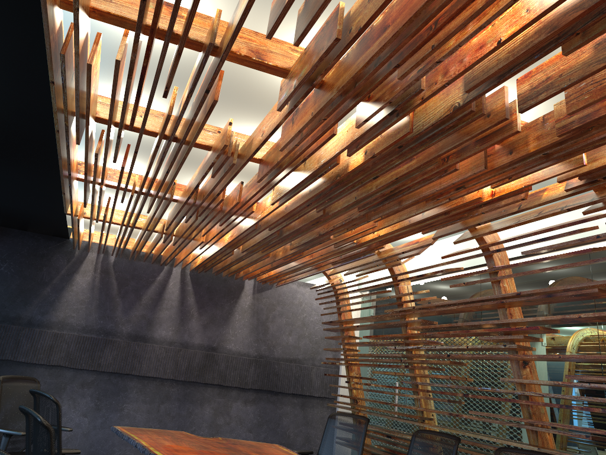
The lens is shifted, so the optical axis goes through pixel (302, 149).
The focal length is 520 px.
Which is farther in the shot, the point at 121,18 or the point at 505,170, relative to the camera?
the point at 505,170

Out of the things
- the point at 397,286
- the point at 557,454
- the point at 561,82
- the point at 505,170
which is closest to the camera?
the point at 561,82

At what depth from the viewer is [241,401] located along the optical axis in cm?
814

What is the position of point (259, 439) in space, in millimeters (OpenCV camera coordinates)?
(-675, 4500, 8053)

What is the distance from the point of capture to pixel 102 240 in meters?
7.68

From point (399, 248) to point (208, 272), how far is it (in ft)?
13.2

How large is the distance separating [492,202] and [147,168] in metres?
2.72

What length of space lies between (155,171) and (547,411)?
4488mm

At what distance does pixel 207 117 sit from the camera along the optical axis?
125 inches

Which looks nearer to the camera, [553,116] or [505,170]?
[553,116]

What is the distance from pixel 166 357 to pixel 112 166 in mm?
3447

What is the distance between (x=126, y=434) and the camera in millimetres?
5163

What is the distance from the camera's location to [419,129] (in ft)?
10.1

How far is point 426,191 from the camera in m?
3.99

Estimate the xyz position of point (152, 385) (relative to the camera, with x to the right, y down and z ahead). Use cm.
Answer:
(-224, 353, 776)

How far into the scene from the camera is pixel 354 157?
12.1ft

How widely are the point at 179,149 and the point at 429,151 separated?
1.75 m

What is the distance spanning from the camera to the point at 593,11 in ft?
6.69

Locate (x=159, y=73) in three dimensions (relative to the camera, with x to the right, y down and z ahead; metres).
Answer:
(-0.77, -0.40, 2.77)

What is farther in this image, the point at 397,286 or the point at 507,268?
the point at 397,286

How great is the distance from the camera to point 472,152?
3234mm

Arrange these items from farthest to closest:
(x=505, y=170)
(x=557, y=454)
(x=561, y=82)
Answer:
(x=557, y=454) → (x=505, y=170) → (x=561, y=82)

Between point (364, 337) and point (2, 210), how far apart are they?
4889mm
